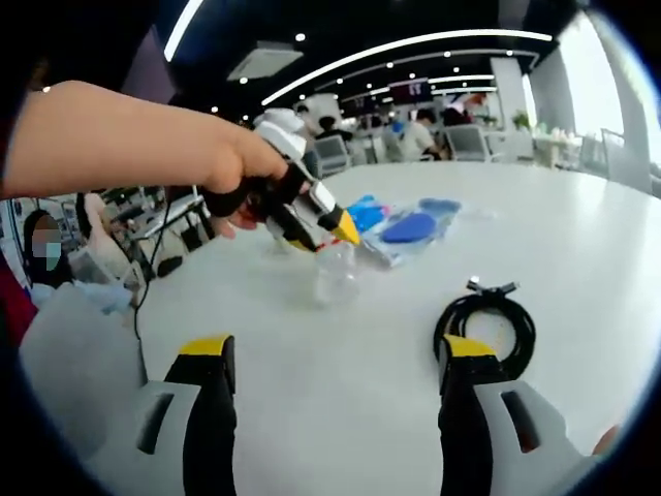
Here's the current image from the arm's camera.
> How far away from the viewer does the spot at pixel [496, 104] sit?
344.4 cm
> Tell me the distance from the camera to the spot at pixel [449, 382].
6.7 cm
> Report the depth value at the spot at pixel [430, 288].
24.6 cm
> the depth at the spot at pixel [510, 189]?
43.9 cm
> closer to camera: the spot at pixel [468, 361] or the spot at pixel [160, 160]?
the spot at pixel [468, 361]
